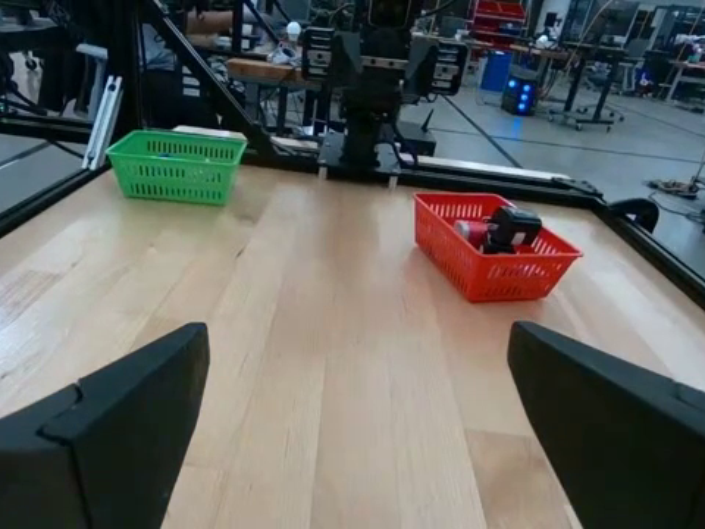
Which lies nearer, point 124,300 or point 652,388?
point 652,388

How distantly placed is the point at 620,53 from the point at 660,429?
5.444 metres

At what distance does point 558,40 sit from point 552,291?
4.897 meters

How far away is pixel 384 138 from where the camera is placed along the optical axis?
2.434 ft

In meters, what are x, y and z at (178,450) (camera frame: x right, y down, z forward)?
(-0.033, 0.035, 0.088)

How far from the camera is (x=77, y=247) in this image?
1.449 feet

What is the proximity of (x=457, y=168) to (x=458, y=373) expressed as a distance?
0.511 m

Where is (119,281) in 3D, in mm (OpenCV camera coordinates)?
(-203, 15, 402)

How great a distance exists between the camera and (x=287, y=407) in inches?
12.04

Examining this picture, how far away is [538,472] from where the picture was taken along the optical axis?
0.292 metres

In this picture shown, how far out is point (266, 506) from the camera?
0.243m

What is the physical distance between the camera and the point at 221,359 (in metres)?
0.335

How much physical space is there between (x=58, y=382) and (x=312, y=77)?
41.0cm

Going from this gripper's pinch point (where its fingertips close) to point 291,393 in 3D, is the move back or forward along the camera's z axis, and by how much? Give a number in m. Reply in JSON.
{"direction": "forward", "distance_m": 0.207}

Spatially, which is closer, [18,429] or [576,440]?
[18,429]

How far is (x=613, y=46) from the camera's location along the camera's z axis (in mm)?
4530

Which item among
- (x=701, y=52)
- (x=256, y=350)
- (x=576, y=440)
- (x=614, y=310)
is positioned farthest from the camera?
(x=701, y=52)

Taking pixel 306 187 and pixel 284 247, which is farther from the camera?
pixel 306 187

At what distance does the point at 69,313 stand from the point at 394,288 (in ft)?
0.917

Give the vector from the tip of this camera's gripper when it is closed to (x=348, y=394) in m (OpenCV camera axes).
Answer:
(-0.006, 0.070, 0.214)

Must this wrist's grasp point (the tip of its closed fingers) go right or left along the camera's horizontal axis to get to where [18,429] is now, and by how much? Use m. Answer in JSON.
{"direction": "left", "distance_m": 0.046}

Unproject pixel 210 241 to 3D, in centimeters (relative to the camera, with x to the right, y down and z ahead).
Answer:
(-14.8, -2.4, 48.9)

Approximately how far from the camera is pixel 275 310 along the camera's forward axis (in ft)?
1.309

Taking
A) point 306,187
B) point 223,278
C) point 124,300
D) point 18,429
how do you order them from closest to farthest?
point 18,429
point 124,300
point 223,278
point 306,187

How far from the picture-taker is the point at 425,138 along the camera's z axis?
2586 mm

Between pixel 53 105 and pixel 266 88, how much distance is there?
4.123ft

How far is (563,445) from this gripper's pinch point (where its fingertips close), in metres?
0.043
